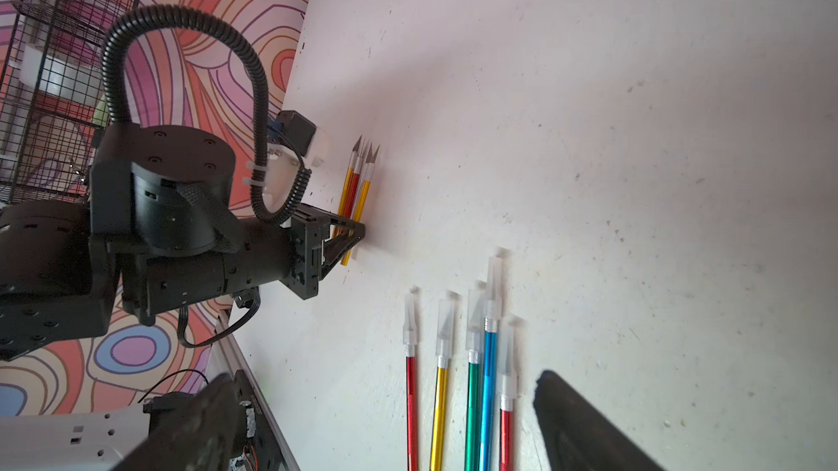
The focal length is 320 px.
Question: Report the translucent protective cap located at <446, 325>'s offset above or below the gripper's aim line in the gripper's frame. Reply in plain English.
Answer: For the arm to point straight at the translucent protective cap located at <446, 325>, its up/down shift in the gripper frame is 10.0 cm down.

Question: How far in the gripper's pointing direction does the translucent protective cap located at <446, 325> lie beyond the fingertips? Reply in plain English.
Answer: I'd say 12.3 cm.

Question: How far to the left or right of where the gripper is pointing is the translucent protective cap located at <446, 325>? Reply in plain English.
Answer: 4.4 cm to the right to line up with the translucent protective cap located at <446, 325>.

